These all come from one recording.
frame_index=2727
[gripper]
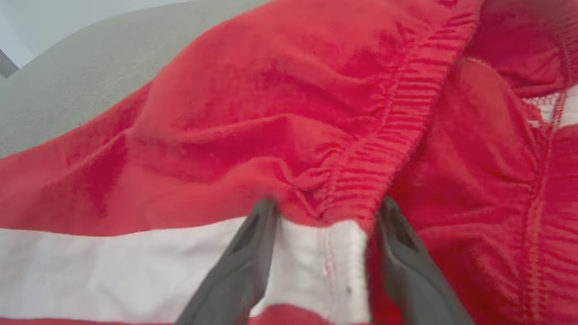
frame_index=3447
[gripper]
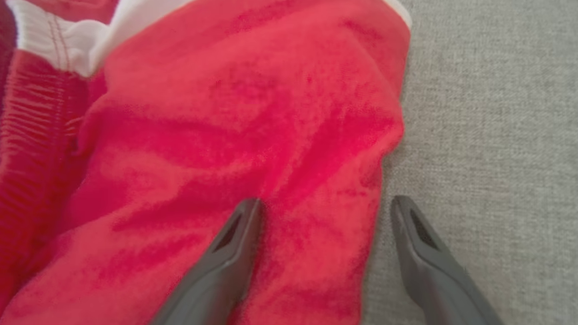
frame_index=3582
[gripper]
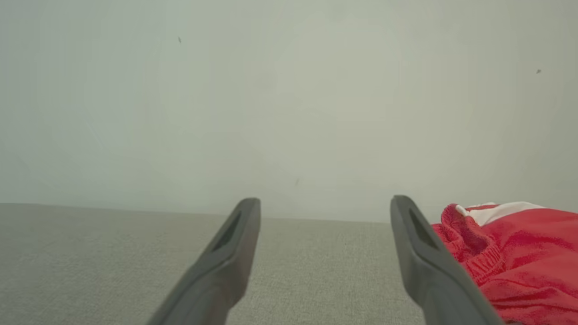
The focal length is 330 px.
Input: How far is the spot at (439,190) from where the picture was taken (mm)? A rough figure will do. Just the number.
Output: 559
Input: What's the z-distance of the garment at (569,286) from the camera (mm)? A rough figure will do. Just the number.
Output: 195
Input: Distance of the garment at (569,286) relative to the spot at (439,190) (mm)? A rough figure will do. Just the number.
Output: 373
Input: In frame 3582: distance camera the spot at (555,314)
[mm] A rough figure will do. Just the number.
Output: 188
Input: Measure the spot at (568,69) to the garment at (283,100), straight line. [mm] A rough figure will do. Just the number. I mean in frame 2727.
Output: 120
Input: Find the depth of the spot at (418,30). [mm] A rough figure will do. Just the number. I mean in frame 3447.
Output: 132
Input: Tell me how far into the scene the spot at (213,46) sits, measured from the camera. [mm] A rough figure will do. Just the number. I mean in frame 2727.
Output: 164
